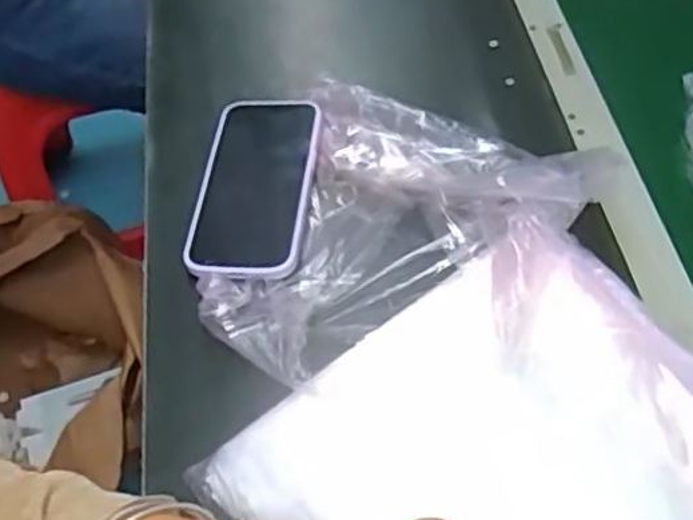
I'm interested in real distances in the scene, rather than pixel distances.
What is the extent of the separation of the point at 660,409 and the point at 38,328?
105.9cm

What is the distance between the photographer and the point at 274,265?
519 mm

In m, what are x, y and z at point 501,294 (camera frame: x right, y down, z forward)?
(0.081, 0.018, 0.421)

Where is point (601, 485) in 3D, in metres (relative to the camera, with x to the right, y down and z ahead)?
(0.121, 0.107, 0.387)

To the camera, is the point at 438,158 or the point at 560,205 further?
the point at 438,158

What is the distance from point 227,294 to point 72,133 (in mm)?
1193

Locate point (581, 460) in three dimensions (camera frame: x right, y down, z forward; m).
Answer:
(0.114, 0.096, 0.393)

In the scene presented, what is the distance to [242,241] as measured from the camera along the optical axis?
0.532 m

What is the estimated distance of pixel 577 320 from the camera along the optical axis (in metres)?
0.433

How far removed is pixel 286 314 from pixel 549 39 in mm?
311

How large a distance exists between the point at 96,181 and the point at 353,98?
1.154 meters

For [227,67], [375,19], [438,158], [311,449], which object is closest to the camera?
[311,449]

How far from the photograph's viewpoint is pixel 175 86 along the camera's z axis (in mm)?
645

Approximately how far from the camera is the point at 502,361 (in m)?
0.418

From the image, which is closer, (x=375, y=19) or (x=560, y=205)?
(x=560, y=205)

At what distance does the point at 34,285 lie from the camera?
3.958 feet

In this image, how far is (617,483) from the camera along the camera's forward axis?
1.272 feet

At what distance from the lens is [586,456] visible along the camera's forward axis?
1.293 ft

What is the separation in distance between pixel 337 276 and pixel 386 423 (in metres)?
0.118

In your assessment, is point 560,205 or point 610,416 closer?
point 610,416

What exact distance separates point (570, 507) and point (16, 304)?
3.413ft

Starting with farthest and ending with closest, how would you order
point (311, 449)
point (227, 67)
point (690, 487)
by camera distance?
point (227, 67)
point (311, 449)
point (690, 487)

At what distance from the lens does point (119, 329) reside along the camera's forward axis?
1237mm
